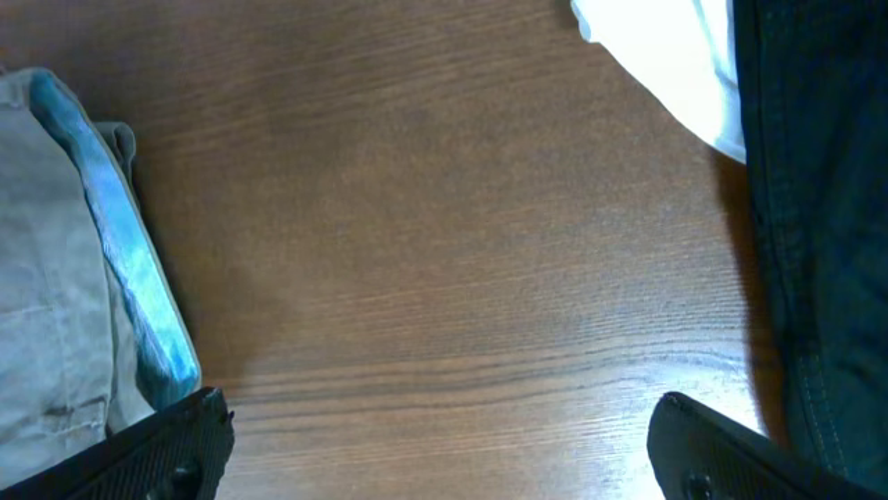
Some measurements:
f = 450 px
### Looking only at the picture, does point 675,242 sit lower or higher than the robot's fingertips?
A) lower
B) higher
B

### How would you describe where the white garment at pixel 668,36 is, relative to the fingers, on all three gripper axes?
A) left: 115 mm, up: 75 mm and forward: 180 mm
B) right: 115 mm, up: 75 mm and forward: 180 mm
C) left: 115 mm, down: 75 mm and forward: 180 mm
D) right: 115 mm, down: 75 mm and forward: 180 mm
B

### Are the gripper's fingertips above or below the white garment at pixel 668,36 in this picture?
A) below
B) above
A

